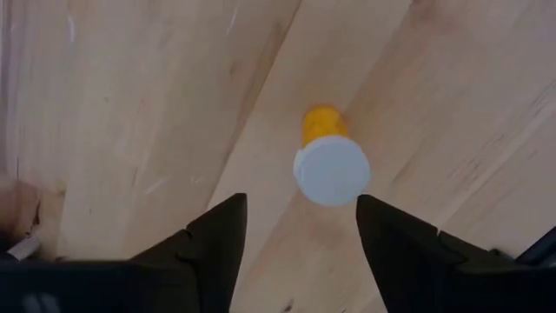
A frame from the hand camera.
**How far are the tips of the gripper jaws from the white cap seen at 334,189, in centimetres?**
about 1.4 cm

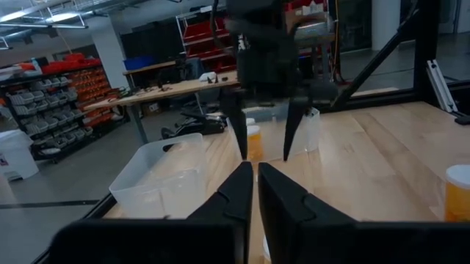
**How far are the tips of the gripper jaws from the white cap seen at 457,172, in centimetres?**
about 30.7 cm

